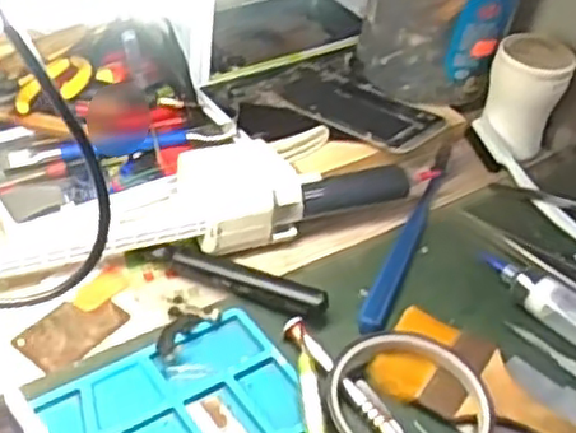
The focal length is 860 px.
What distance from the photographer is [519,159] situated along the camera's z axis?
65.9cm

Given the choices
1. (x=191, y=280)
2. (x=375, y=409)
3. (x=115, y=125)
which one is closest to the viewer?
(x=375, y=409)

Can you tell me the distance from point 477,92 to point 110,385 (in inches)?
14.66

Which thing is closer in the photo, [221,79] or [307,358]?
[307,358]

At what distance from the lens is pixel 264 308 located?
507 millimetres

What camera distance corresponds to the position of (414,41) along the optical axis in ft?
2.135

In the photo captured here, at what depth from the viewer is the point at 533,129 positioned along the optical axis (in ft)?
2.131

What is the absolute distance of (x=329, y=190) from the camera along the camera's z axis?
0.562m

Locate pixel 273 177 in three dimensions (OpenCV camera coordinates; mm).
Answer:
(-9, -25, 542)

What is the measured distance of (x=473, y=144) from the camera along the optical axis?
66.0cm

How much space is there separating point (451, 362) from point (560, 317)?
88mm

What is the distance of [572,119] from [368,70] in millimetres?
156

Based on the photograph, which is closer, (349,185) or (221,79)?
(349,185)

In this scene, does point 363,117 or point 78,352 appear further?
point 363,117

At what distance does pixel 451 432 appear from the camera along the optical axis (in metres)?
0.469

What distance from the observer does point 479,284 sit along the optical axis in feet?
1.796

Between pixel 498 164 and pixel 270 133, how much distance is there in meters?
0.173

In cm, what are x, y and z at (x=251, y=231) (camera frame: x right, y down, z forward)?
(-2.3, 0.9, 53.1)

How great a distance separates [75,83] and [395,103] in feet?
0.832

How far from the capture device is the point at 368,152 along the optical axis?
2.049 feet

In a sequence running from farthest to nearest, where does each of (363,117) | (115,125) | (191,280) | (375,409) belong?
(363,117) → (115,125) → (191,280) → (375,409)

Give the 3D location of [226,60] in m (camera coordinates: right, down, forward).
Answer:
(-0.051, -0.130, 0.708)

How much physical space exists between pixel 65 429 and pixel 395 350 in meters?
0.184
